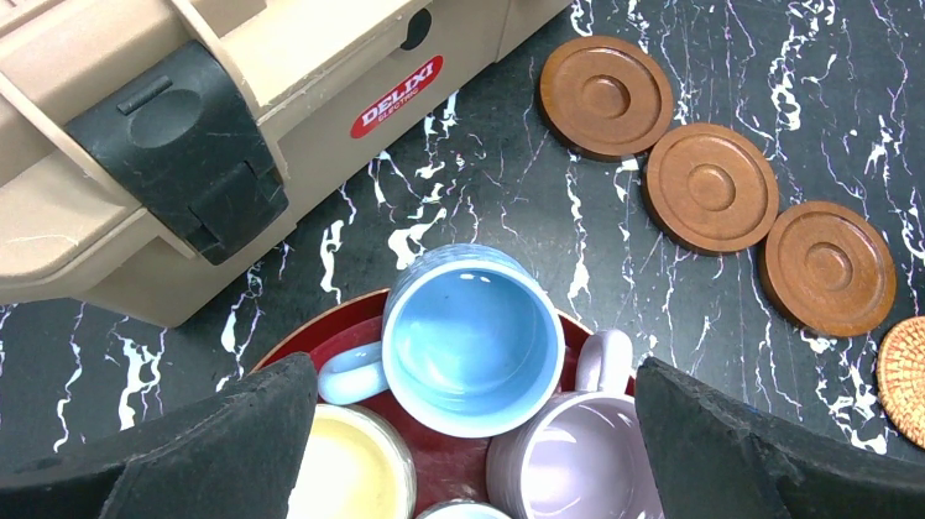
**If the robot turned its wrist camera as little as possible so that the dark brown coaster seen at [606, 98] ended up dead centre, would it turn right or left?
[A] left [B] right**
B

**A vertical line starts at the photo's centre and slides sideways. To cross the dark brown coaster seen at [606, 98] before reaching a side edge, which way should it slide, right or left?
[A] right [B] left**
A

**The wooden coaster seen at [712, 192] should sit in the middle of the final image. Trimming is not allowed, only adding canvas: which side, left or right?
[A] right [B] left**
A

